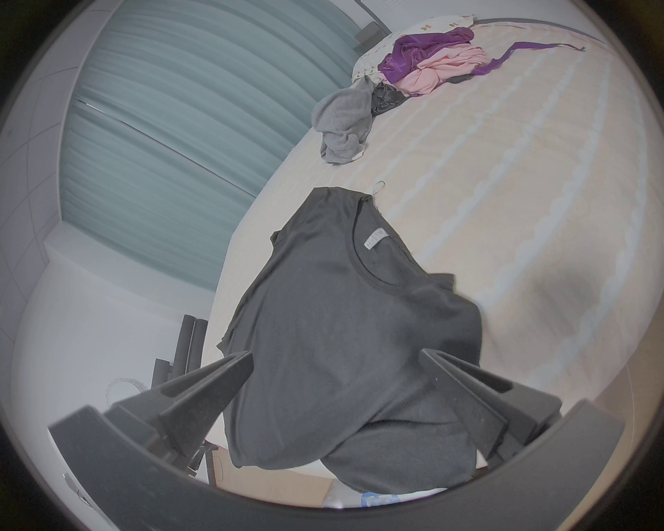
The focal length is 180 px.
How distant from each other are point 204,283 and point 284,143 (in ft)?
6.979

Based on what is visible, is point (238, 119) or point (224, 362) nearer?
point (224, 362)

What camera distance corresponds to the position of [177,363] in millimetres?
1435

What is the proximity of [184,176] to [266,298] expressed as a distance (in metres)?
1.684

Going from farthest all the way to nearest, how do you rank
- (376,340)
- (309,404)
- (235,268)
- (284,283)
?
1. (235,268)
2. (284,283)
3. (309,404)
4. (376,340)

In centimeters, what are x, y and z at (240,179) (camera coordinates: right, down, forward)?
(-81.0, -77.1, 140.3)

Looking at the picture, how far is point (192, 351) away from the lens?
166.4 centimetres

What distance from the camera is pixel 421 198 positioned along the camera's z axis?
0.203 m

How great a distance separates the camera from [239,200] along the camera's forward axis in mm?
1539

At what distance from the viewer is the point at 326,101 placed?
35.6cm

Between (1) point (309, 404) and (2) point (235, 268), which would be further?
(2) point (235, 268)

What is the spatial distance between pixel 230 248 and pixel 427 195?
1306 millimetres

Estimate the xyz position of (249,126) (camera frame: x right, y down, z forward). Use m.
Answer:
(-0.648, -1.102, 1.115)

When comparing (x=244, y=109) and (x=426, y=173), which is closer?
(x=426, y=173)

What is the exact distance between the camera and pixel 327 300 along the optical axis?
249mm

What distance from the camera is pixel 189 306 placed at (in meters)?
1.964

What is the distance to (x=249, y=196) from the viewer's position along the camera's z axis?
1538 millimetres

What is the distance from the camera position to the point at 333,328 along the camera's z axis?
0.219 meters

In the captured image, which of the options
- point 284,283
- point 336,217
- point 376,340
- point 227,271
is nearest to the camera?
point 376,340

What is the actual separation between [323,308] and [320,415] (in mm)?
137

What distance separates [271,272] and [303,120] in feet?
4.604

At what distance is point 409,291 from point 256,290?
1.318 feet

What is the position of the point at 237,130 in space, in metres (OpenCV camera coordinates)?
(-0.752, -1.077, 1.110)
